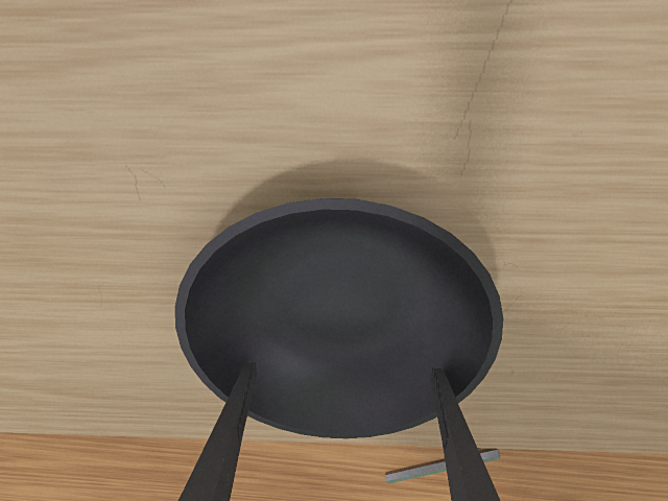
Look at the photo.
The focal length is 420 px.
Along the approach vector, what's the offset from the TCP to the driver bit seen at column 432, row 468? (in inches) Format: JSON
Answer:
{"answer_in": 0.6}
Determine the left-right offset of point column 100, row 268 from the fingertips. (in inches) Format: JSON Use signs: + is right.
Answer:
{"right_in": -3.4}
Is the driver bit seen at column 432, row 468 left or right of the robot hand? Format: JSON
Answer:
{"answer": "right"}
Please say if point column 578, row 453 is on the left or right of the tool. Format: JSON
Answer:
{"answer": "right"}
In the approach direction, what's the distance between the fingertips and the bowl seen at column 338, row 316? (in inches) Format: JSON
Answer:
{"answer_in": 0.5}
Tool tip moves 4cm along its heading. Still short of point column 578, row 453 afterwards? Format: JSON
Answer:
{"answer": false}
